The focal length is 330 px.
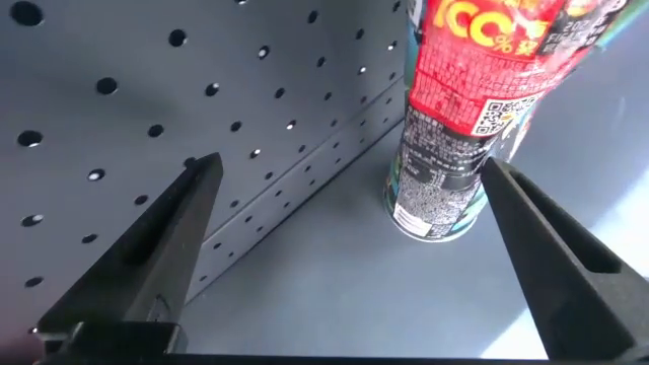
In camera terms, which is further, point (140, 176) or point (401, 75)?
point (401, 75)

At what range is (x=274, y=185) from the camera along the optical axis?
0.200 metres

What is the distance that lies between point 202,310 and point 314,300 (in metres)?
0.077

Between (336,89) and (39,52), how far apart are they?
12.5 cm

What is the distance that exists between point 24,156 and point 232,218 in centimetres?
11.0

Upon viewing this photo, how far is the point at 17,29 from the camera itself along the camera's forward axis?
0.241 feet

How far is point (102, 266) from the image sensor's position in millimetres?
75

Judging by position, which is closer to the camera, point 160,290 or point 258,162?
point 160,290

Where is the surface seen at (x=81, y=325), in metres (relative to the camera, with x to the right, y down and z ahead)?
(-0.046, 0.026, 0.062)

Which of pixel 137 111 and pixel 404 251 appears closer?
pixel 137 111

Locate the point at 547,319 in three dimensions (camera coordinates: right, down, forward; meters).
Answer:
(0.058, 0.034, 0.085)

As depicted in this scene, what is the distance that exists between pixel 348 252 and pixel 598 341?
0.164 m

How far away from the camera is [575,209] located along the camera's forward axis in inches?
9.29

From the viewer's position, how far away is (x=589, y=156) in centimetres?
25.3

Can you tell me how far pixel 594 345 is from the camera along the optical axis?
7.0cm

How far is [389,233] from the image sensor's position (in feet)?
0.763

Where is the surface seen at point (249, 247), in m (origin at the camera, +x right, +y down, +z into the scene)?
(-0.053, 0.043, 0.236)

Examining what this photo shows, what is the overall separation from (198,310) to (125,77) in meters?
0.173

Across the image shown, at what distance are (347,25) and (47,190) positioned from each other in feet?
0.427

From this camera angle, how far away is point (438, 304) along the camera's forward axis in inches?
8.29

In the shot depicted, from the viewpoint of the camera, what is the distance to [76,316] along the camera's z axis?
0.064 metres

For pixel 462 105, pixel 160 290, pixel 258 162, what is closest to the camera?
pixel 160 290

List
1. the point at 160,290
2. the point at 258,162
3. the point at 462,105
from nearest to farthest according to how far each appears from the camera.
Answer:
the point at 160,290
the point at 462,105
the point at 258,162
